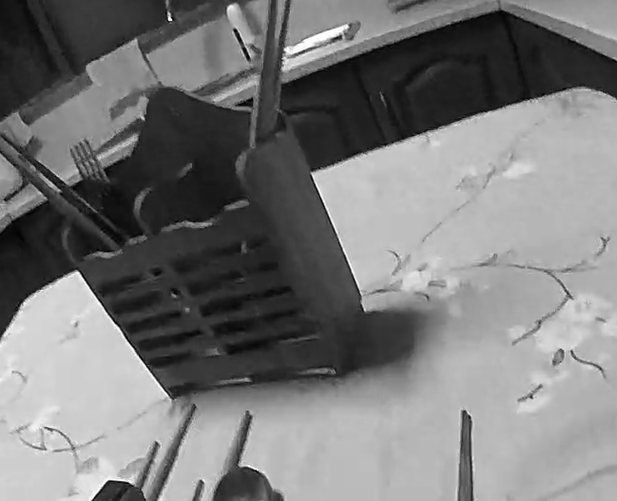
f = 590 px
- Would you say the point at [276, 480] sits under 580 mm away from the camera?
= yes
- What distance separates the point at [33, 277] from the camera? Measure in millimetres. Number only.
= 1620
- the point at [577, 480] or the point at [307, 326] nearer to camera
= point at [577, 480]
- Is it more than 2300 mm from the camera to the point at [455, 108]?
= no
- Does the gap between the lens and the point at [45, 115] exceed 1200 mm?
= yes
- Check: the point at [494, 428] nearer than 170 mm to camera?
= no
